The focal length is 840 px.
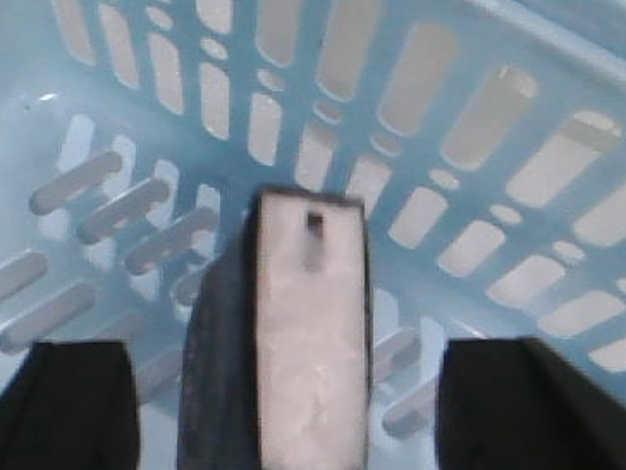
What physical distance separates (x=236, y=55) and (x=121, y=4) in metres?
0.042

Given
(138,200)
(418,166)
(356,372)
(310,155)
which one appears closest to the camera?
(356,372)

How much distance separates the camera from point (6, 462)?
0.089m

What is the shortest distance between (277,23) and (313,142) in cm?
4.9

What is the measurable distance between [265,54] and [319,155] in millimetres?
49

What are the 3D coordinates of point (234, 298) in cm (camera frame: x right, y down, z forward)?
(-1.2, 0.9, 12.5)

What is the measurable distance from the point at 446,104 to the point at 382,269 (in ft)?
0.390

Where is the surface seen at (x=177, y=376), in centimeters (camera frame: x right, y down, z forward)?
(-4.8, 5.0, 30.6)

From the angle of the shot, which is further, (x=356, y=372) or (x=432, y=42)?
(x=432, y=42)

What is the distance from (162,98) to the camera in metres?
0.305

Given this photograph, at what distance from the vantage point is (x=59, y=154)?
0.322 metres

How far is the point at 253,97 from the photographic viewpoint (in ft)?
0.848

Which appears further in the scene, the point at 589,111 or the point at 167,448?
the point at 167,448

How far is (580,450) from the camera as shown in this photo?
9.3cm

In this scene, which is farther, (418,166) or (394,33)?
(418,166)

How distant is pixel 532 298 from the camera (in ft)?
0.912

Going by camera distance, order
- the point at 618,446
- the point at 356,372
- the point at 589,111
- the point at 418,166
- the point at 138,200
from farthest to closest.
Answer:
the point at 138,200 → the point at 418,166 → the point at 589,111 → the point at 356,372 → the point at 618,446

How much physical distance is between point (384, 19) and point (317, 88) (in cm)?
4.8

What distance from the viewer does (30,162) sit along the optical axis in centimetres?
32.0

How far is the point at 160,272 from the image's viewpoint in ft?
1.030

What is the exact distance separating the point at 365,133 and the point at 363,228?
122 millimetres

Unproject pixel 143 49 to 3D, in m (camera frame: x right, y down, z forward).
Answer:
(-0.056, -0.061, 0.274)

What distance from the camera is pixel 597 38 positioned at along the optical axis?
0.539 ft
